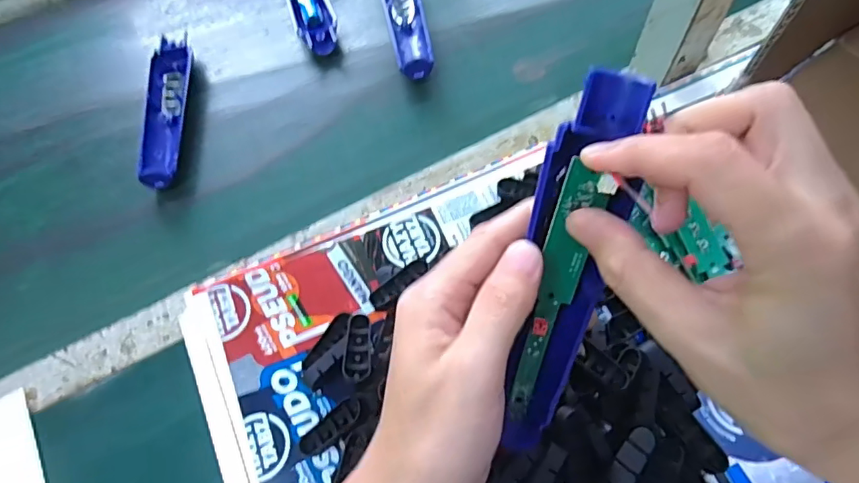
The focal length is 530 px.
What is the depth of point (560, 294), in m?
0.233
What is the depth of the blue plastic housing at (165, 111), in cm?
47.9
